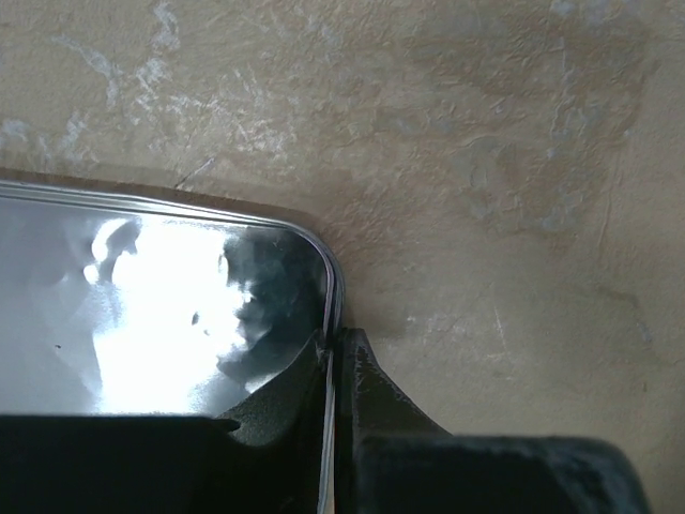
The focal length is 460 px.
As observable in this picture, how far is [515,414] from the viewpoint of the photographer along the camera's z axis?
6.44 inches

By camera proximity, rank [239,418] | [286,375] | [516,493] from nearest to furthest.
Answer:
[516,493] < [239,418] < [286,375]

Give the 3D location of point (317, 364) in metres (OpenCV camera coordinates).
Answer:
(-0.006, 0.026, 0.110)

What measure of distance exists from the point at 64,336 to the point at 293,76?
10.8cm

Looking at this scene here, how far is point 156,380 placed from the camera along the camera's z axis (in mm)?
154

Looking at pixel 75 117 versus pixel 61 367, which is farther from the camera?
pixel 61 367

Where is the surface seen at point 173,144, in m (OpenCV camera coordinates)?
(-0.048, -0.032, 0.134)

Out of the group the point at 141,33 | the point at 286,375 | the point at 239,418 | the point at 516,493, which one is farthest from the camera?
the point at 141,33

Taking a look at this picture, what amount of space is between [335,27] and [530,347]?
12.0 cm

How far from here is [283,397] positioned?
8.9 centimetres

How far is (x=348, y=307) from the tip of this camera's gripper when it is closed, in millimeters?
10

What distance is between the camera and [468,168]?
138 millimetres

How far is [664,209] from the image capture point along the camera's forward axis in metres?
0.143

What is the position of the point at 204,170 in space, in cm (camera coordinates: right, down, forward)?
(-4.0, -2.5, 13.6)

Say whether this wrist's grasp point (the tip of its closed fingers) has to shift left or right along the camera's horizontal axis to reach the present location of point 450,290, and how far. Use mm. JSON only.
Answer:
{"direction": "right", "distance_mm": 35}

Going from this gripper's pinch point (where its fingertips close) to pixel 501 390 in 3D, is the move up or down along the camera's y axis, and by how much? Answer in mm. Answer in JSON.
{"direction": "down", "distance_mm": 21}

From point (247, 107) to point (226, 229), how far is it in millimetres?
36

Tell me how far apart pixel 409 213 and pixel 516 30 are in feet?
0.196

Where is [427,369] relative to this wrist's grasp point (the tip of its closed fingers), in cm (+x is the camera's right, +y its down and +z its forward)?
(2.9, 1.3, 0.9)

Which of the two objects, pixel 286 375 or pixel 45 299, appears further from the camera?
pixel 45 299

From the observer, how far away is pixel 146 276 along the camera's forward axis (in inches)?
5.67

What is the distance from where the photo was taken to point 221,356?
0.498 feet

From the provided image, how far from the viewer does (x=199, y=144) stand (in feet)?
0.441

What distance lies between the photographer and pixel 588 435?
0.550 feet

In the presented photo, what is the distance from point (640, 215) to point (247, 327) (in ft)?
0.434

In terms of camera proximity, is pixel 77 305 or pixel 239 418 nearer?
pixel 239 418

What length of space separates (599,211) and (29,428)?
15.4 centimetres
